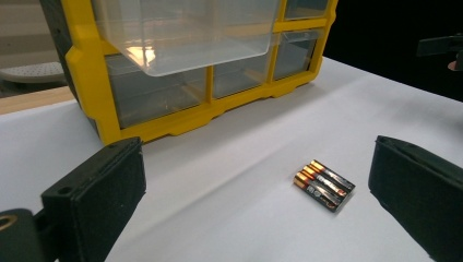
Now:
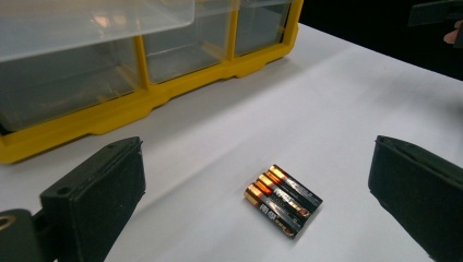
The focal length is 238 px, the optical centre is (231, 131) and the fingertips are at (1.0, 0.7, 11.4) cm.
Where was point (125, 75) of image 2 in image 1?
[190, 92]
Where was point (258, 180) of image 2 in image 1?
[303, 170]
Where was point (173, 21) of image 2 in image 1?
[254, 51]
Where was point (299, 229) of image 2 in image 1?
[339, 204]
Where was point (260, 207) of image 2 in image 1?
[307, 188]
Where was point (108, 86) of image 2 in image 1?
[179, 100]
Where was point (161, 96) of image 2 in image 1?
[218, 109]
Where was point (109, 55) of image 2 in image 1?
[178, 77]
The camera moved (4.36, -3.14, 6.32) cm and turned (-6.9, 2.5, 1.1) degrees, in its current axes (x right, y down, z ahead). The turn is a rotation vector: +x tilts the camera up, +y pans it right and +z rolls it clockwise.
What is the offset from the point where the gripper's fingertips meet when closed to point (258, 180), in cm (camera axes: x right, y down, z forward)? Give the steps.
Same point in image 1: (303, 170)
Lens distortion: small
Without the rotation = (303, 170) rotated by (6.9, -2.5, -1.1) degrees = (291, 139)
Disparity in y = 139 - 180 = -41 px
Pixels from centre = 139 - 131 = 8 px
Depth = (focal length * move down - pixels from centre * move ahead) / disparity = (238 * (-3.14) - 8 * 6.32) / (-41) = (-747.32 - 50.56) / (-41) = -797.88 / (-41) = 19.5 cm
Right of the camera = (x - centre x) * depth / focal length = (258 - 231) * 19.5 / 238 = 2.2 cm
Down from the camera = (y - centre y) * depth / focal length = (180 - 131) * 19.5 / 238 = 4.0 cm
From the fingertips = (right, down, depth) - fingertips = (2.2, 4.0, 19.5) - (1.0, 0.7, 11.4) = (1.2, 3.3, 8.1) cm
Is that point where the fingertips would close? no
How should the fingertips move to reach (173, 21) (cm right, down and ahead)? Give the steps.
Same point in image 1: (254, 51)
Lens distortion: small
Without the rotation = (254, 51) rotated by (6.9, -2.5, -1.1) degrees = (243, 18)
Disparity in x = 243 - 173 = 70 px
Pixels from centre = 243 - 231 = 12 px
Depth = (focal length * move right - pixels from centre * move ahead) / disparity = (238 * 4.36 - 12 * 6.32) / 70 = (1037.68 - 75.84) / 70 = 961.84 / 70 = 13.7 cm
Right of the camera = (x - centre x) * depth / focal length = (173 - 231) * 13.7 / 238 = -3.3 cm
Down from the camera = (y - centre y) * depth / focal length = (21 - 131) * 13.7 / 238 = -6.3 cm
From the fingertips = (right, down, depth) - fingertips = (-3.3, -6.3, 13.7) - (1.0, 0.7, 11.4) = (-4.3, -7.0, 2.3) cm
Is that point where the fingertips would close? no
